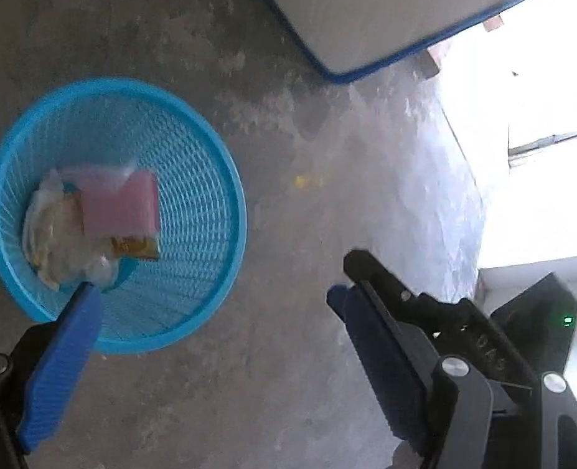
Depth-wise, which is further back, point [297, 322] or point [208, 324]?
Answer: point [297, 322]
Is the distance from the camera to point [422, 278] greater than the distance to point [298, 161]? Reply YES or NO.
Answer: YES
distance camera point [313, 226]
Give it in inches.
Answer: around 30.4 inches
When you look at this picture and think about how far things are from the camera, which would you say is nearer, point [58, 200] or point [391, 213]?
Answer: point [58, 200]
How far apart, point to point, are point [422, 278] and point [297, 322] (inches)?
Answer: around 19.6 inches
